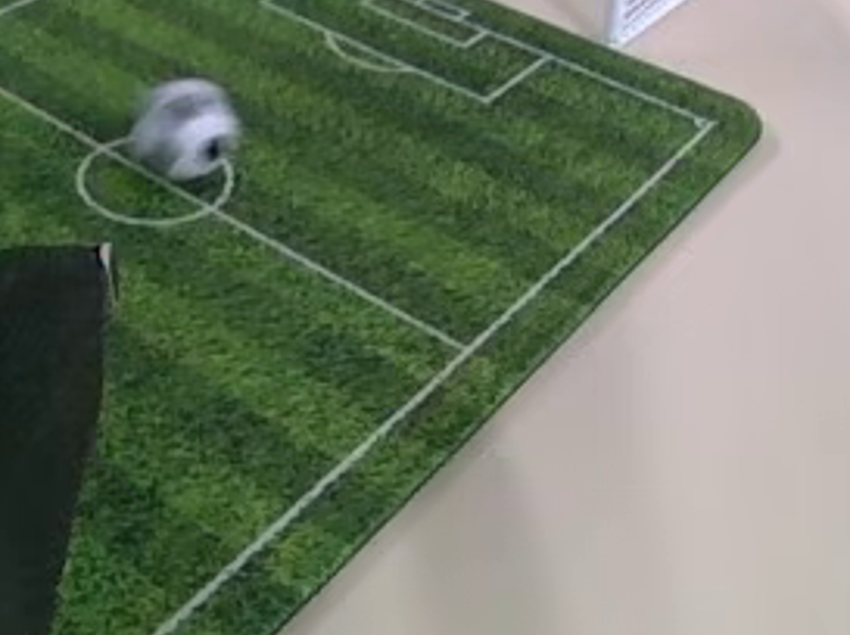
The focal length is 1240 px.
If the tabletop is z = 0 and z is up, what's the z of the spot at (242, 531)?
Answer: 0.000 meters
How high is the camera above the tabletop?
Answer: 0.168 meters
